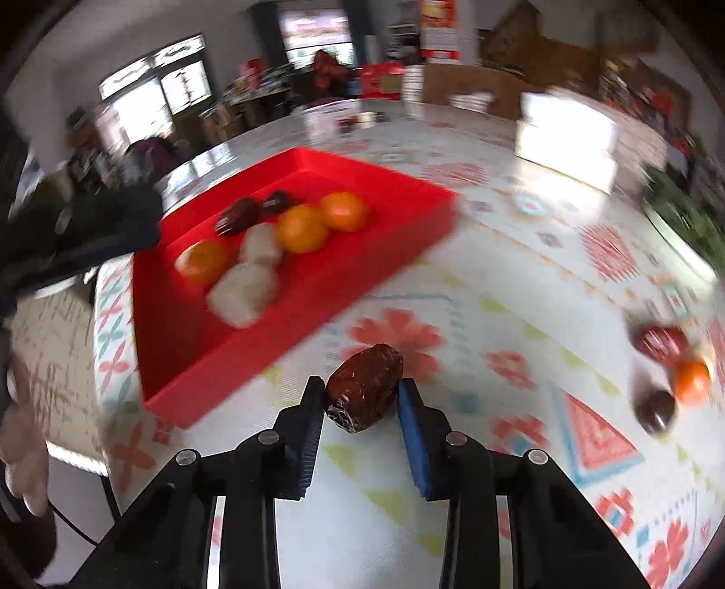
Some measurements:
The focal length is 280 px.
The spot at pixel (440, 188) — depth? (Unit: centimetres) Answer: 18.2
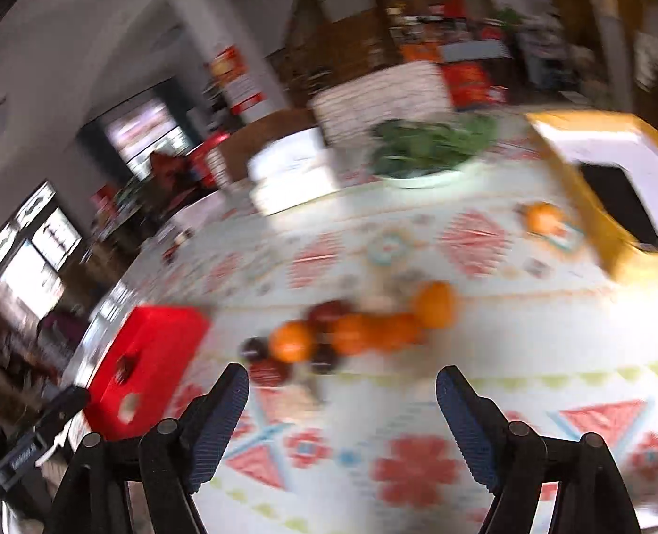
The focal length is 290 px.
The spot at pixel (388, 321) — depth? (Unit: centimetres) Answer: 19.8
